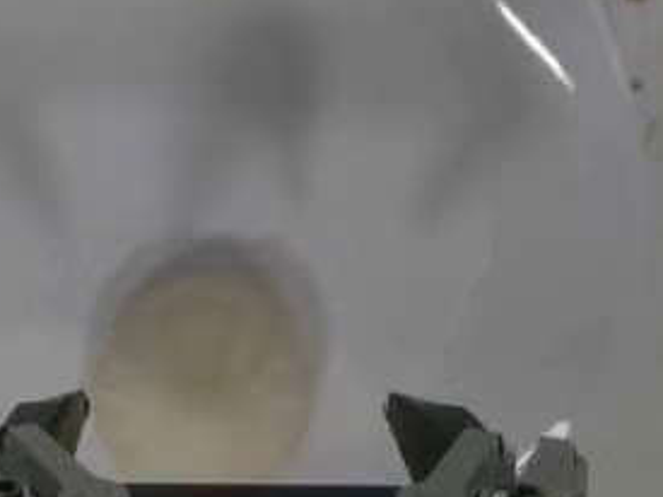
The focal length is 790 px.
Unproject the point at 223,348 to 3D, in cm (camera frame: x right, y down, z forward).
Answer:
(-4.3, 3.8, 30.4)

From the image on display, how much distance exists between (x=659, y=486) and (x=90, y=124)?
10.94 inches

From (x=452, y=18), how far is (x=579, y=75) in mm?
57

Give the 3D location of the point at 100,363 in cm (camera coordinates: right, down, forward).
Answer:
(-8.8, 4.3, 29.1)

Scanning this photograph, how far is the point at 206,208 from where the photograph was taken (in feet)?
0.98

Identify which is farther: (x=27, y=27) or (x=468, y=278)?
(x=468, y=278)

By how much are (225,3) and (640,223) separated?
0.19 metres

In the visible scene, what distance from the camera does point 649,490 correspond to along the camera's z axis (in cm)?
35.8

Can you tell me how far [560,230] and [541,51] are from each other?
71 mm

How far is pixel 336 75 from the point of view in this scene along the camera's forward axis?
30.8cm

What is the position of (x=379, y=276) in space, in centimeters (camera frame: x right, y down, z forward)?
(1.7, 1.1, 31.9)

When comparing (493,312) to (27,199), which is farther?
(493,312)

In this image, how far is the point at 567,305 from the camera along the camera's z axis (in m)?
0.34

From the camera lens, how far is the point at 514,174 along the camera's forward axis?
329 millimetres

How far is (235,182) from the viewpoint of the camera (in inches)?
11.85

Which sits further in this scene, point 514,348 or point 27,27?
point 514,348

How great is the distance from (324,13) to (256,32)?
0.03m

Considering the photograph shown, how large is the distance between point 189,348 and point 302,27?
13.0 cm

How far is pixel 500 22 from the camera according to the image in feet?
1.05

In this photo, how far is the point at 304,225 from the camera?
1.016 ft

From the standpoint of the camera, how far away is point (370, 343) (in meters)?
0.32
